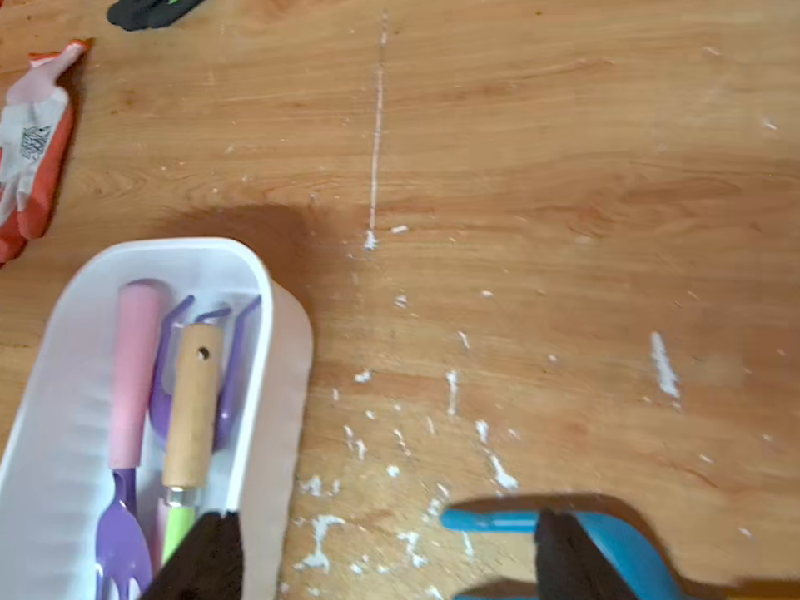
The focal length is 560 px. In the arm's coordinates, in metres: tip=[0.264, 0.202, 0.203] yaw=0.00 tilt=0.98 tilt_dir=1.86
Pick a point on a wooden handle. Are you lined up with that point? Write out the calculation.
Wooden handle: pixel (191, 437)
Going straight down, the gripper lands at: (568, 534)
Gap right in the image ≈ -0.186 m
Gap up in the image ≈ 0.042 m
Image right, in the arm's axes = (cos(yaw), sin(yaw)) = (cos(0.00), sin(0.00)) = (1.000, 0.000)
Image up, in the arm's axes = (-sin(yaw), cos(yaw)) = (0.000, 1.000)
Move = gap right · image right + gap up · image up = -0.186 · (1.000, 0.000) + 0.042 · (0.000, 1.000) = (-0.186, 0.042) m
Goal = tip + move = (0.264, 0.202) + (-0.186, 0.042) = (0.078, 0.244) m
Length of the move = √((-0.186)² + 0.042²) = 0.191 m
Lined up (within 0.02 m)? 0.191 ≥ 0.02, so no
